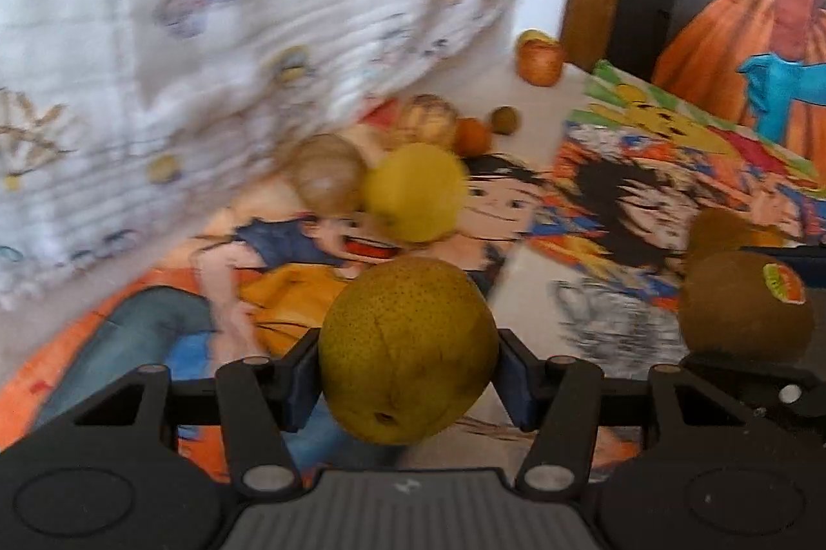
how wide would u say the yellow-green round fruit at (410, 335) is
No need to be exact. Approximately 2 in
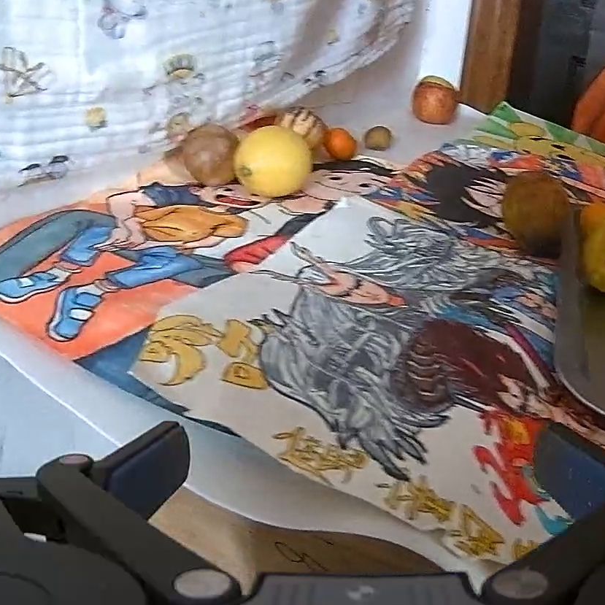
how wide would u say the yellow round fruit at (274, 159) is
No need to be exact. Approximately 2 in
